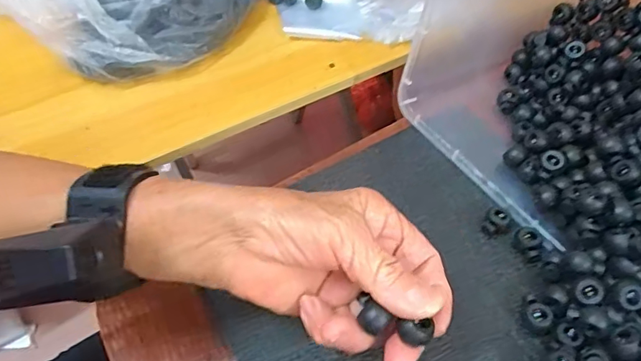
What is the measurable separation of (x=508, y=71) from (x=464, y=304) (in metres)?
0.22

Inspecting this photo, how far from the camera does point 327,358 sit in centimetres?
29.0

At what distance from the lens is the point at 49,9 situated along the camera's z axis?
1.294 ft

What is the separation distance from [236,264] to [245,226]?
20 mm

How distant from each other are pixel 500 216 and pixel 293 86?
21.5cm

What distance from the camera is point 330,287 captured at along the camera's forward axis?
263mm

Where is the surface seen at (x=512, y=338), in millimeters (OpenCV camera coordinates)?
(115, 95, 290)

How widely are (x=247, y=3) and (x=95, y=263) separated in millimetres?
341

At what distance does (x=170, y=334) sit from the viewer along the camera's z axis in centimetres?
31.4

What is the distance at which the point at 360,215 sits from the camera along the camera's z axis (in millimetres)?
248

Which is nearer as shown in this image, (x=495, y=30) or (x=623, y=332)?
(x=623, y=332)

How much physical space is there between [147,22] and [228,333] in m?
0.28

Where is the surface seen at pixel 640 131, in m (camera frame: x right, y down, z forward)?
(0.214, -0.033, 0.316)

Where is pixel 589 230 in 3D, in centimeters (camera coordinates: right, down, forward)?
(16.5, 3.1, 29.4)

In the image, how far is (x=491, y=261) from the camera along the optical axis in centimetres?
32.2

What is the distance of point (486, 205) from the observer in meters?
0.34

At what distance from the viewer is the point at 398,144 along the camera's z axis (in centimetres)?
38.3

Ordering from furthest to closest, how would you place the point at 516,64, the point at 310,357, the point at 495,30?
the point at 495,30
the point at 516,64
the point at 310,357

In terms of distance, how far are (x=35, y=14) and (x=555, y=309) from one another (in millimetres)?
429

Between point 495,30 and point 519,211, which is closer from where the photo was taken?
point 519,211

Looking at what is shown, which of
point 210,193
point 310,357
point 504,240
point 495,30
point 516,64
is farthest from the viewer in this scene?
point 495,30

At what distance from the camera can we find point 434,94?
0.40 metres

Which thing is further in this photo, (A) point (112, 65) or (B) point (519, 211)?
(A) point (112, 65)
